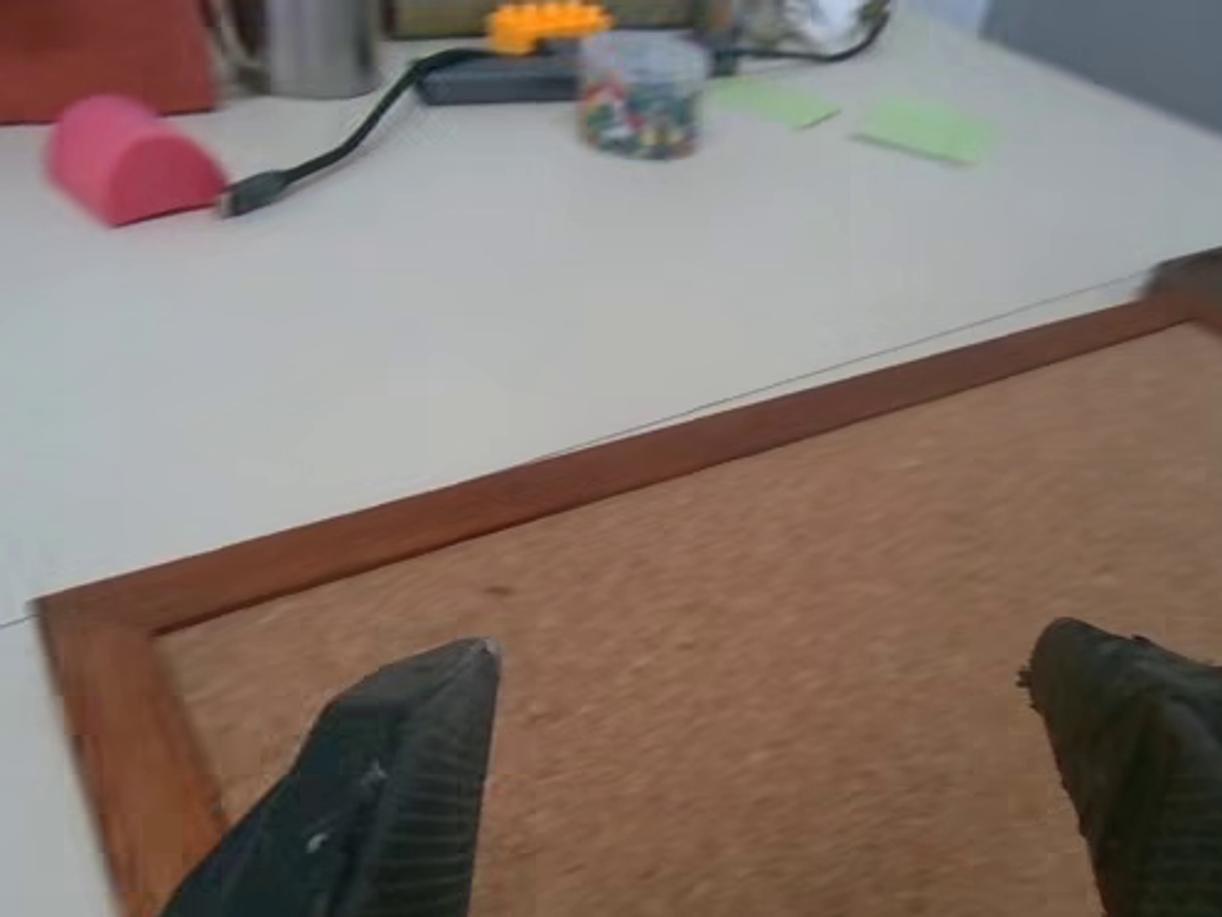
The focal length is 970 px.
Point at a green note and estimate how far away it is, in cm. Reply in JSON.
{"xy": [908, 124], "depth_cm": 51.2}
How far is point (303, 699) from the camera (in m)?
0.179
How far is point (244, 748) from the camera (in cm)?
17.0
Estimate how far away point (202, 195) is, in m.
0.341
